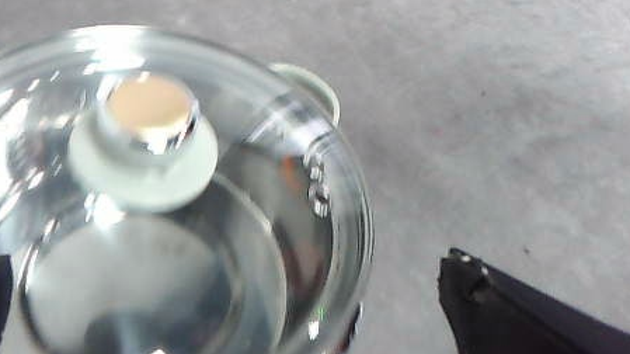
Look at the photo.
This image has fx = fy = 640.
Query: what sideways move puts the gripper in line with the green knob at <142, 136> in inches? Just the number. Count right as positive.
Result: -1.5
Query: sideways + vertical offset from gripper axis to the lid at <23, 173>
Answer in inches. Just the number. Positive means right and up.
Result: [-4.9, -3.2]
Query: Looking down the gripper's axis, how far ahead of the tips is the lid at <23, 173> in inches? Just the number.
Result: 9.5
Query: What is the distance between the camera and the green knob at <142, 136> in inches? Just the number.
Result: 11.1
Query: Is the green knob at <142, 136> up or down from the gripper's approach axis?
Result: down
